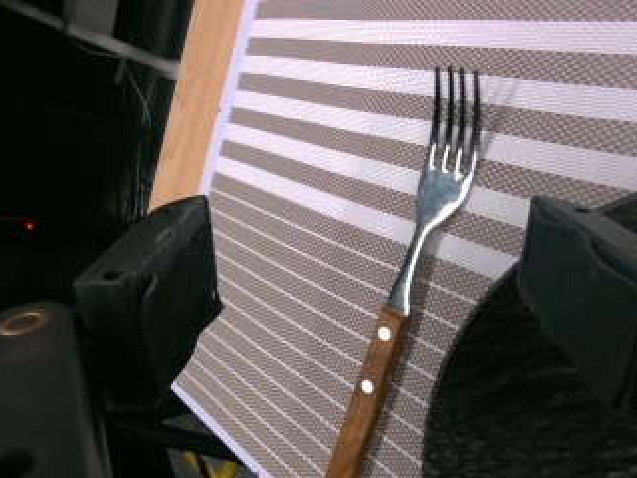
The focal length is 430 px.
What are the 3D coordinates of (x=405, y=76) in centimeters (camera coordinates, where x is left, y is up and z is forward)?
(-4.2, 7.9, 20.7)

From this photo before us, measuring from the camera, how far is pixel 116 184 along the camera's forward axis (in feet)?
5.371

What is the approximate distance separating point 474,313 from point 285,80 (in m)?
0.181

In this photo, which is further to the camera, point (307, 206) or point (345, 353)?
point (307, 206)

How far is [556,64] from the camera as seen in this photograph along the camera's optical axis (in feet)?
0.531

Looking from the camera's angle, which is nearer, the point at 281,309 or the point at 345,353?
the point at 345,353

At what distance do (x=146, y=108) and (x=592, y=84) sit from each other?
185.1 cm

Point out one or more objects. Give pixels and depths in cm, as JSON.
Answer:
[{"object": "fork", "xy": [415, 259], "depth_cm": 19.3}]

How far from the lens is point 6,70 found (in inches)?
55.95

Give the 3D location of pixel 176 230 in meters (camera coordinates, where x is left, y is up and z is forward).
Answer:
(0.029, 0.002, 0.089)

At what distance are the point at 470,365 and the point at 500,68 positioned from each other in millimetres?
121

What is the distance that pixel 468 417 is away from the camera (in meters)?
0.157

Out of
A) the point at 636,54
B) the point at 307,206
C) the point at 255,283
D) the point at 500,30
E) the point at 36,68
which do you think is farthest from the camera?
the point at 36,68

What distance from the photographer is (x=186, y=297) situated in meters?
0.090

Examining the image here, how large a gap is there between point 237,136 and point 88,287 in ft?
0.764

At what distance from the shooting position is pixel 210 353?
29.6 cm

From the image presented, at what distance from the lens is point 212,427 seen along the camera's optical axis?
0.951ft

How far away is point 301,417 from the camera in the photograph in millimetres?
237
